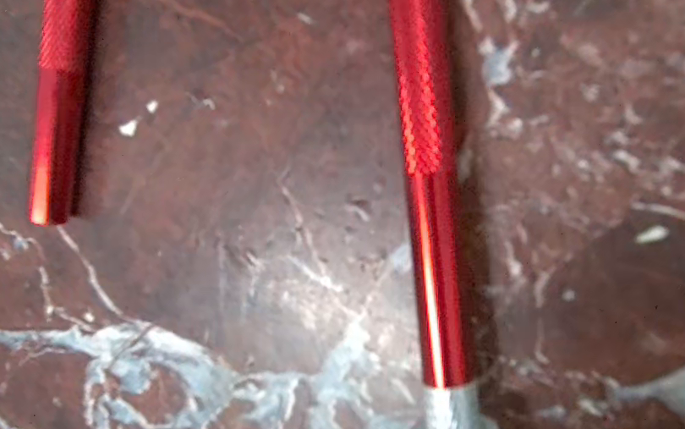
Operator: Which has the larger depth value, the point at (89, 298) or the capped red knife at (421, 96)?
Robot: The point at (89, 298)
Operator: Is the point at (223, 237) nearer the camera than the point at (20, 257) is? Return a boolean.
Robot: True
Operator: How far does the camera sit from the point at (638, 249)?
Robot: 74 millimetres
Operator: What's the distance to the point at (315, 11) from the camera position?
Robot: 90 millimetres
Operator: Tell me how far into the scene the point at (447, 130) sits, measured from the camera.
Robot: 79 millimetres
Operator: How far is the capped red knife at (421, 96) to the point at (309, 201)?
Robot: 26 millimetres
